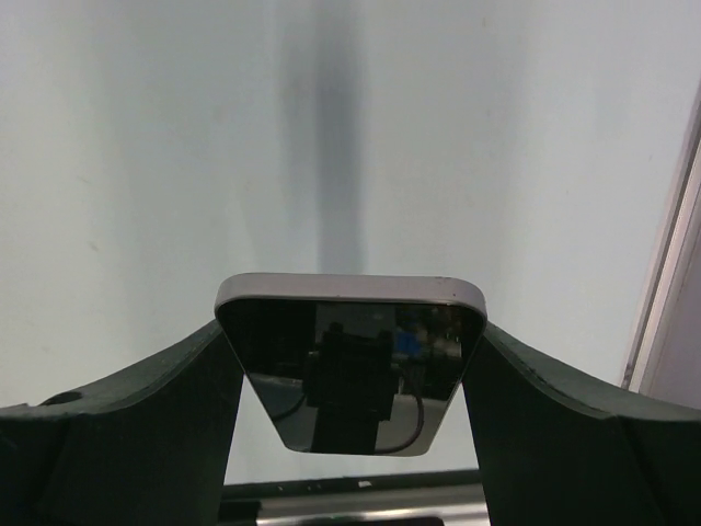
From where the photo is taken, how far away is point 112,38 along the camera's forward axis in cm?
23.7

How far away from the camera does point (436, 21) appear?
0.815ft

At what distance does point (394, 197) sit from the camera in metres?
0.28

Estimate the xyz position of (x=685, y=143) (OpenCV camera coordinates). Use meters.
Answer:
(0.224, -0.084, 0.288)

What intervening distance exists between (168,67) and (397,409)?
0.23 meters

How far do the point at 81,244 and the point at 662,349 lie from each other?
17.24 inches

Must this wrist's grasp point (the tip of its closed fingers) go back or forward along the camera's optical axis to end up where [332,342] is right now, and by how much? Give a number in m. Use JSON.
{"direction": "back", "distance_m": 0.032}

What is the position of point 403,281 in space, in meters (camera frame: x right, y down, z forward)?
(0.012, 0.004, 0.104)

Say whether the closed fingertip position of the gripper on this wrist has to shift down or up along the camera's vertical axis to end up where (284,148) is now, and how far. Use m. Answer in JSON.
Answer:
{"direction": "up", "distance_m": 0.090}

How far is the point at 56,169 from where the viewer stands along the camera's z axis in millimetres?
258

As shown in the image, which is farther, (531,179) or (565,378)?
(531,179)

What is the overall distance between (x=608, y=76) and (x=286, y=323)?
27.3 cm

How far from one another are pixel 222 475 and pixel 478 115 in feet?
0.80

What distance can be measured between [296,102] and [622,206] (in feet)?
0.77

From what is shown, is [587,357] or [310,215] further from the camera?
[587,357]

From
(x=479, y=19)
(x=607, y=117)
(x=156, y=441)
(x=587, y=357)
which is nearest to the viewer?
(x=156, y=441)

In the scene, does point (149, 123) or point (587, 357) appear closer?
point (149, 123)

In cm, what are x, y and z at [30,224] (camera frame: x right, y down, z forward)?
(-20.6, -2.7, 26.8)

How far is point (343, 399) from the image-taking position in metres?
0.15

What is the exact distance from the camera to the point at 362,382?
0.450 ft

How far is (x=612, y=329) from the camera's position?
0.33 meters

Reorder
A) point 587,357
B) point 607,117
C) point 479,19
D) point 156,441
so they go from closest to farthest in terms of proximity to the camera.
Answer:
point 156,441 < point 479,19 < point 607,117 < point 587,357

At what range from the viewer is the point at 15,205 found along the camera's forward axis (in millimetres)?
263

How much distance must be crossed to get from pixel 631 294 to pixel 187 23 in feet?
1.16

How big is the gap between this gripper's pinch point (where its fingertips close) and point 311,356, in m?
0.03

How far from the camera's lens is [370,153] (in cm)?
27.1

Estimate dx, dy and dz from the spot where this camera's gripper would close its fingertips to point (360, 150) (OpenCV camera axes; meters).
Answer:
(0.005, -0.090, 0.120)
